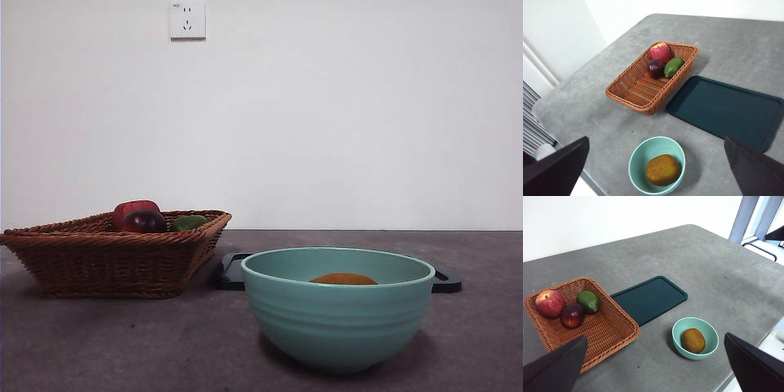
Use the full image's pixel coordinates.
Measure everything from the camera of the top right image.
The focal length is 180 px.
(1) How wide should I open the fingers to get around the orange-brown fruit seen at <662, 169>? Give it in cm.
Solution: 7.0
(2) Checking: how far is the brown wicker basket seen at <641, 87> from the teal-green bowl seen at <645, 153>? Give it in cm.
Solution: 25.4
